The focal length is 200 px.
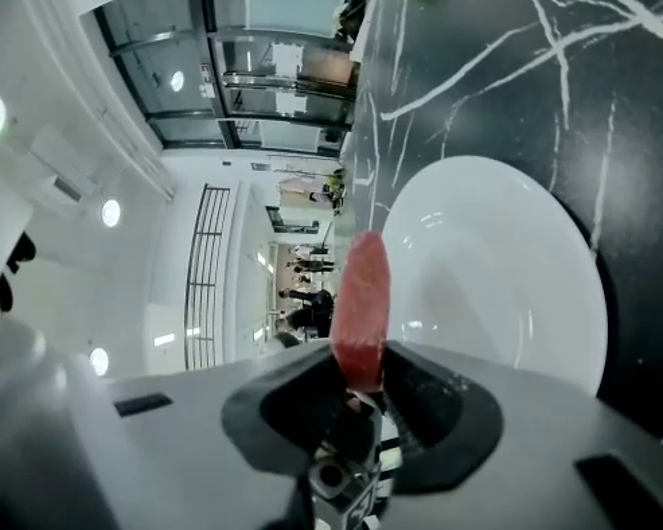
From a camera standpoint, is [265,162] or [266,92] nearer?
[266,92]

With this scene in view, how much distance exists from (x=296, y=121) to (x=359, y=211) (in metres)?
4.241

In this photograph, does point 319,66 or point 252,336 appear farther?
point 252,336

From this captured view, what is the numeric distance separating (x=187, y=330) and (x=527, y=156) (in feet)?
19.393

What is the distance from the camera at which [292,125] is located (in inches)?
142.59

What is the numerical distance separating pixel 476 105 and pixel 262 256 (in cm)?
663.8

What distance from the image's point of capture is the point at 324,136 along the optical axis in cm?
397.9

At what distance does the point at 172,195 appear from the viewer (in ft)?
15.659

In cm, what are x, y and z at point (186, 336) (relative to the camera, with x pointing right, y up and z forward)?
(-352.5, -178.3, 443.3)

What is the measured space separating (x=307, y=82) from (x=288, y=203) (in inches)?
119.13

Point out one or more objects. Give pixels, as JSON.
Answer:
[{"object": "plate", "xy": [504, 264]}, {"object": "meat", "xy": [362, 293]}]

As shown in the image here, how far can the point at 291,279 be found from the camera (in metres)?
6.342

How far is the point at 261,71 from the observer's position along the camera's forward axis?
2.403 metres

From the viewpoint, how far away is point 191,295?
14.967 ft

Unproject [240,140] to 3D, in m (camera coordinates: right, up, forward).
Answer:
(-2.182, 2.771, 4.029)

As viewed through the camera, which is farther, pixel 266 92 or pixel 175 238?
pixel 175 238

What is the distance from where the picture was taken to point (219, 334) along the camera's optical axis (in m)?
4.440

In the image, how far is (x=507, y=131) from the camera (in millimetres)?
53
